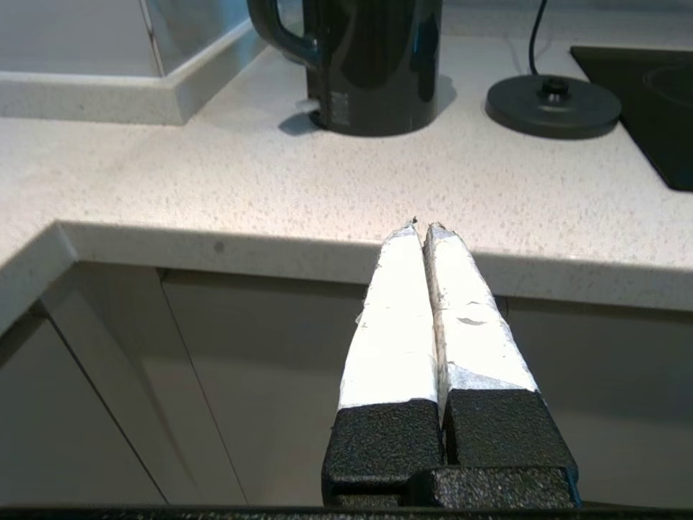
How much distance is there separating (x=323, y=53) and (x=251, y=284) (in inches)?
8.71

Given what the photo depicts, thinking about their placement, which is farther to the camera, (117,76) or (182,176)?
(117,76)

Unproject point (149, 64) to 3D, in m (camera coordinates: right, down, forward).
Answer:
(-0.198, -0.196, 0.483)

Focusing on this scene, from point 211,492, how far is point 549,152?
647 mm

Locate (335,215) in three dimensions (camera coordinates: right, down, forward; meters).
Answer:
(-0.008, -0.034, 0.358)

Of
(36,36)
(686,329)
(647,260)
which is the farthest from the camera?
(36,36)

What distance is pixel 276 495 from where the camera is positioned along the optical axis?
2.206 ft

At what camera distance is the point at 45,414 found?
39.9 cm

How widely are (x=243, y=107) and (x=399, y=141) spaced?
0.645 feet

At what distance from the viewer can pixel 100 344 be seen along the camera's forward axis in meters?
0.457

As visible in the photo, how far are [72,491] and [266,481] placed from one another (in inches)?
10.44

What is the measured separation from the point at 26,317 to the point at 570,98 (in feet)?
1.787

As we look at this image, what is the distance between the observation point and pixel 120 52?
1.577 feet

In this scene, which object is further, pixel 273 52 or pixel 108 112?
pixel 273 52

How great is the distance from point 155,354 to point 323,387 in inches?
6.90

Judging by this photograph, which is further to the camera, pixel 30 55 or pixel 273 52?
pixel 273 52

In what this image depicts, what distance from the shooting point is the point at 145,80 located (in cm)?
49.0

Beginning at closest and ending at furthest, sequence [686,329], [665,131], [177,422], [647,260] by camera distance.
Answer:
[647,260]
[686,329]
[665,131]
[177,422]

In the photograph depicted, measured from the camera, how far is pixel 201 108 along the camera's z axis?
53.8 centimetres

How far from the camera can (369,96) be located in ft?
1.457

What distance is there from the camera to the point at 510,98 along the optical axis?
497mm

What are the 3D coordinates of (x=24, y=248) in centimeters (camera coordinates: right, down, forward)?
(-22.7, -0.8, 34.3)

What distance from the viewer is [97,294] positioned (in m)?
0.434
